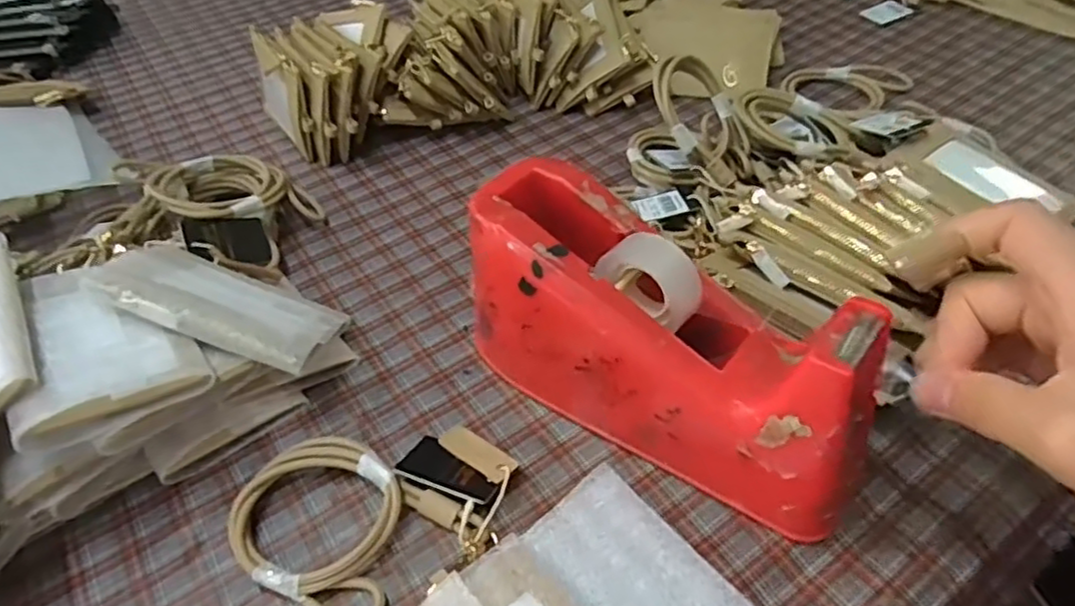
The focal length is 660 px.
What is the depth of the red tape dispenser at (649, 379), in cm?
31.1
